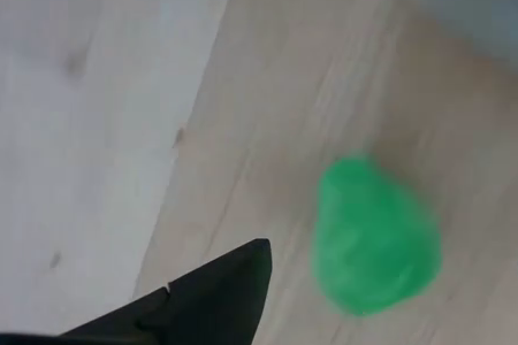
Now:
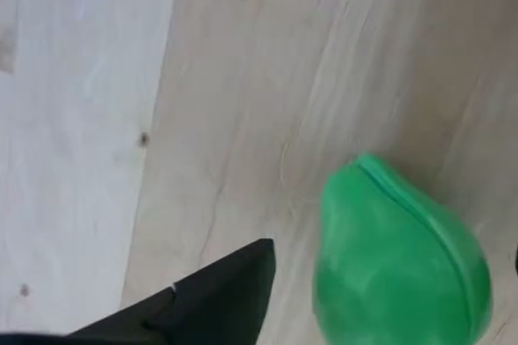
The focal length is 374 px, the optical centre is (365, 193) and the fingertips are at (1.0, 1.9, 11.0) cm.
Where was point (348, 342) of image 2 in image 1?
[338, 279]
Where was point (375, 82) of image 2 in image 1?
[360, 106]
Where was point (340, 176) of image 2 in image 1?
[330, 174]
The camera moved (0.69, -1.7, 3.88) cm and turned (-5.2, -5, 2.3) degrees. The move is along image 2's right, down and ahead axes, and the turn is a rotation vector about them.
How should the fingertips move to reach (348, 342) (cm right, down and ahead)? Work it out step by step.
Same point in image 1: (338, 279)
Lens distortion: small
With the camera's turn undone = (338, 279) rotated by (5.2, 5, -2.3) degrees = (374, 244)
Disparity in y = 244 - 342 = -98 px
Pixels from centre = 244 - 193 = 51 px
Depth = (focal length × move down - pixels from centre × move ahead) / disparity = (374 × (-1.7) - 51 × 3.88) / (-98) = (-635.8 - 197.88) / (-98) = -833.68 / (-98) = 8.5 cm
Right of the camera = (x - centre x) × depth / focal length = (348 - 365) × 8.5 / 374 = -0.4 cm
Down from the camera = (y - centre y) × depth / focal length = (342 - 193) × 8.5 / 374 = 3.4 cm
Offset = (right, down, depth) - fingertips = (-0.4, 3.4, 8.5) - (1.0, 1.9, 11.0) = (-1.4, 1.5, -2.5) cm
Would closing now pinch that exact spot? maybe
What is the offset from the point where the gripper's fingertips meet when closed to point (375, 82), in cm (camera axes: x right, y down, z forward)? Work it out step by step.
Same point in image 1: (360, 106)
Lens distortion: small
With the camera's turn undone = (360, 106) rotated by (5.2, 5, -2.3) degrees = (389, 69)
Disparity in x = 389 - 375 = 14 px
Pixels from centre = 389 - 365 = 24 px
Depth = (focal length × move right - pixels from centre × move ahead) / disparity = (374 × 0.69 - 24 × 3.88) / 14 = (258.06 - 93.12) / 14 = 164.94 / 14 = 11.8 cm
Right of the camera = (x - centre x) × depth / focal length = (375 - 365) × 11.8 / 374 = 0.3 cm
Down from the camera = (y - centre y) × depth / focal length = (82 - 193) × 11.8 / 374 = -3.5 cm
Offset = (right, down, depth) - fingertips = (0.3, -3.5, 11.8) - (1.0, 1.9, 11.0) = (-0.7, -5.4, 0.8) cm
Would closing now pinch that exact spot? no
